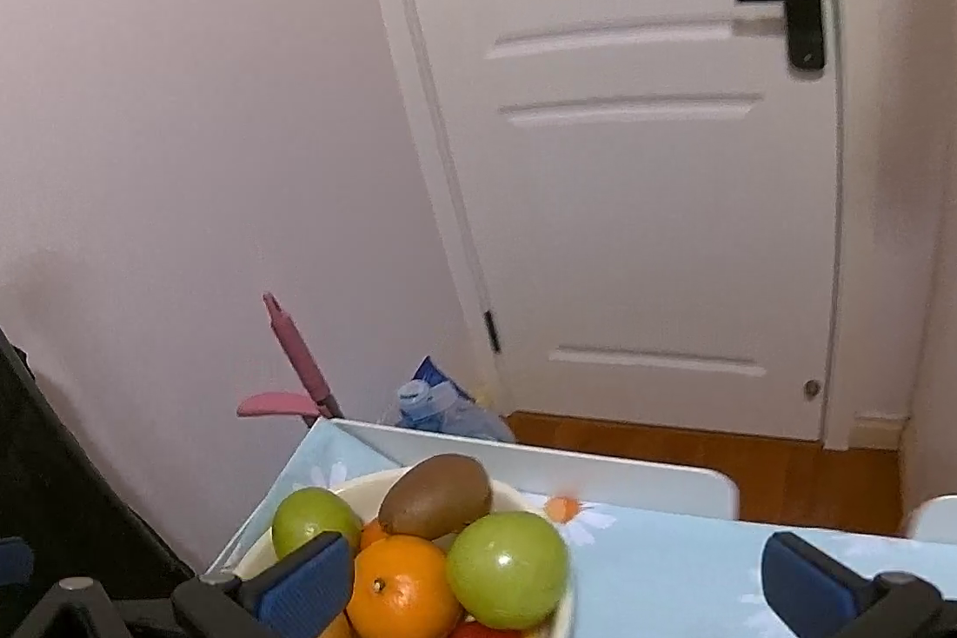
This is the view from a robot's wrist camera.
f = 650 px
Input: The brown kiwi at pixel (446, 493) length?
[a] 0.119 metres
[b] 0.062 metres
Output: b
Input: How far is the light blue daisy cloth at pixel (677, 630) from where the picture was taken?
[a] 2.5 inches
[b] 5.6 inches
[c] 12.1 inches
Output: c
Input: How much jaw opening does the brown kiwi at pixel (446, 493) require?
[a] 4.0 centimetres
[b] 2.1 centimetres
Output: a
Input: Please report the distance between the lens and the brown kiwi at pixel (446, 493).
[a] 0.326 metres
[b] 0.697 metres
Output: a
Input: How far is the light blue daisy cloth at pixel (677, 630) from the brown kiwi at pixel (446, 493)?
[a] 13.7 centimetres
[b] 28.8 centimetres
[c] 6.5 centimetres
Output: a
